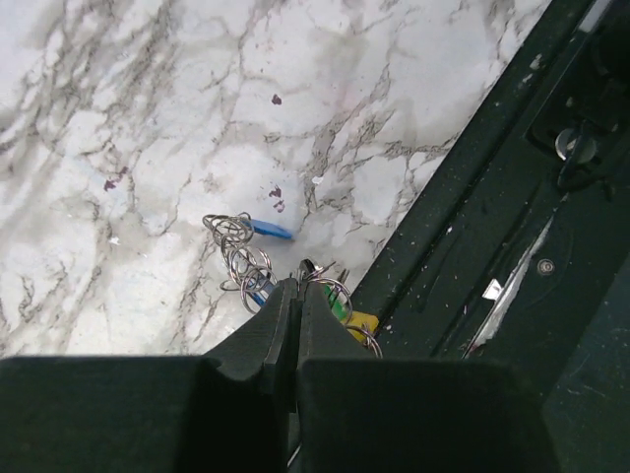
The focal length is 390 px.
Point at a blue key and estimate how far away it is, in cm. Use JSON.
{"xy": [268, 230], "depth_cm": 29.5}
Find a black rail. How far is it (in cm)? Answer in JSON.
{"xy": [472, 227], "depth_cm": 29.7}
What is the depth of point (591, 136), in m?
0.30
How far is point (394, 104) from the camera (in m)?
0.31
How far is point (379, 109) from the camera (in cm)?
31.2
